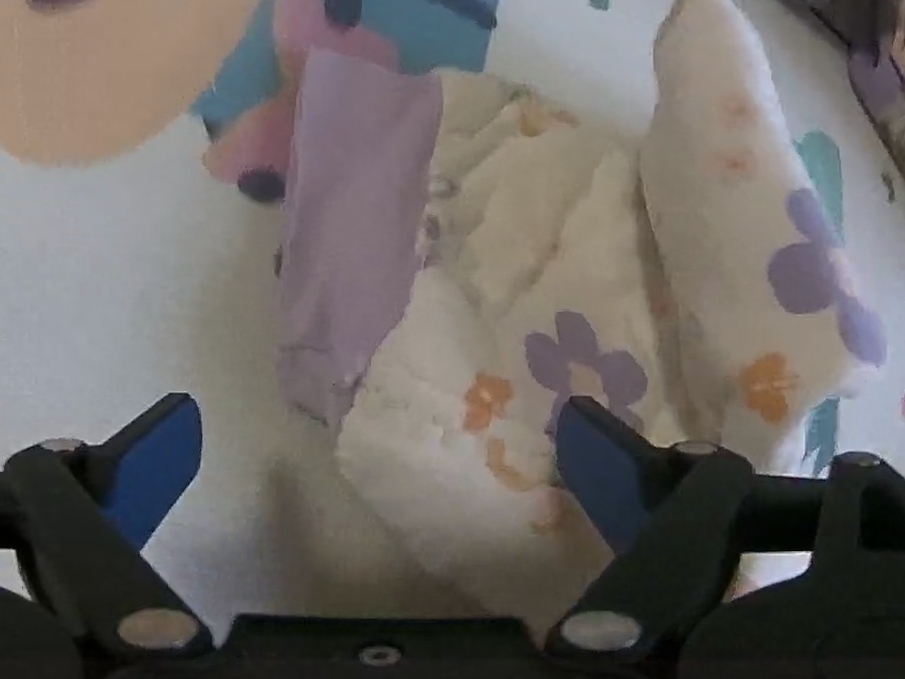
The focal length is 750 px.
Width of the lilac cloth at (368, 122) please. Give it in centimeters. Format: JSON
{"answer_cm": 4.2}
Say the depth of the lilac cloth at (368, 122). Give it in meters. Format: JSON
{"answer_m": 0.251}
